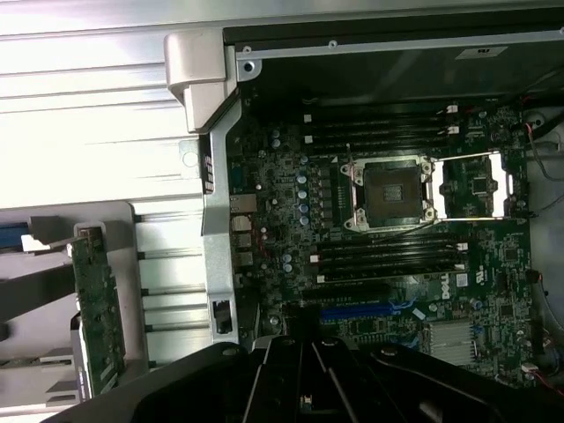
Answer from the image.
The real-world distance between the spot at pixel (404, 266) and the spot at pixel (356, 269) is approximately 2 in.
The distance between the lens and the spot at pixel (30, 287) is 11 in.
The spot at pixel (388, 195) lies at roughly 14 in from the camera.
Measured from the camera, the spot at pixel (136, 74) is 14 in away.
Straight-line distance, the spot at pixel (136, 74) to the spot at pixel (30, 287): 9 in.
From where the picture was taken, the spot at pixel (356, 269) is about 14 in away.
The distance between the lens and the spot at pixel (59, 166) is 14 in.
